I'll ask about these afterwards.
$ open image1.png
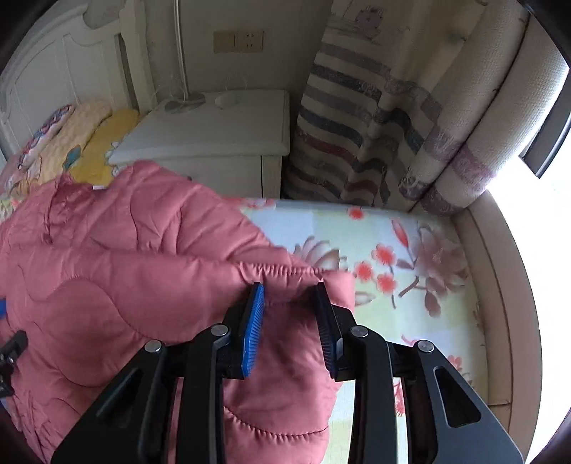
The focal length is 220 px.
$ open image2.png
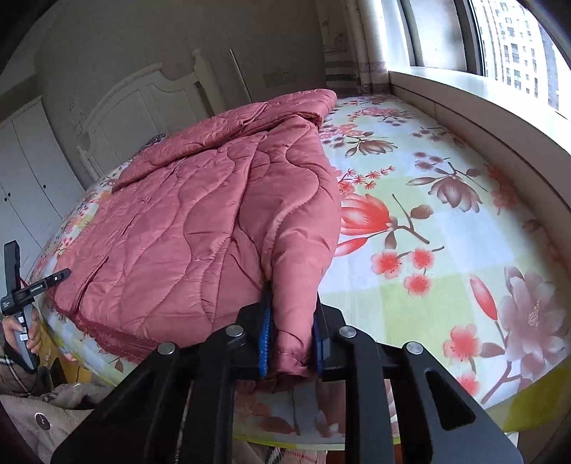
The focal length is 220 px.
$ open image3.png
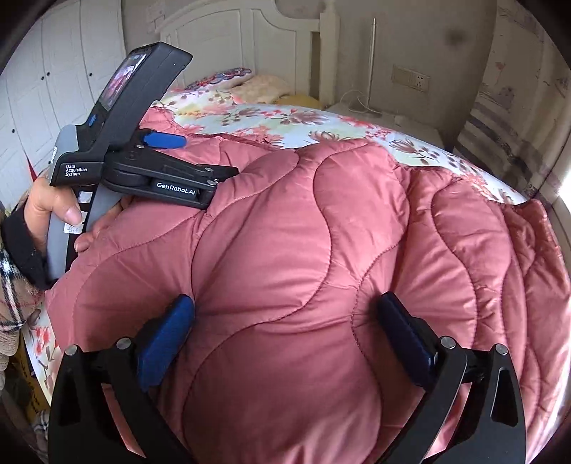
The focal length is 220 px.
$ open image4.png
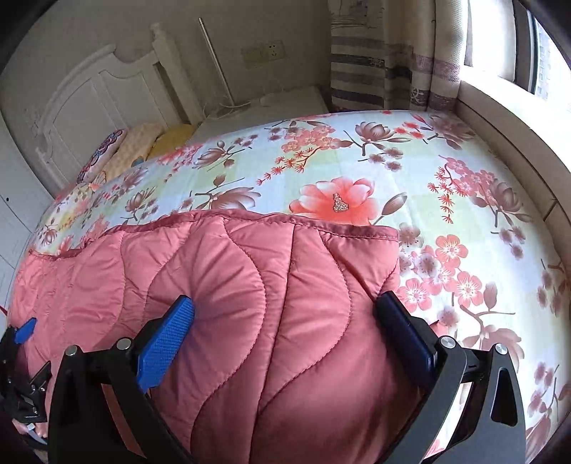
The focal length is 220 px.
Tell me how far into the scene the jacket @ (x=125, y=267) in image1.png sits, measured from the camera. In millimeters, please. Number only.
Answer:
104
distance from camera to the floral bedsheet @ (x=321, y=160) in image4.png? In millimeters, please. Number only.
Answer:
216
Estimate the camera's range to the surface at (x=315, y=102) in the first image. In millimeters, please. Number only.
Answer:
459
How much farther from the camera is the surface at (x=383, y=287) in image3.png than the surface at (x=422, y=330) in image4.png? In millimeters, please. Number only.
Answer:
40
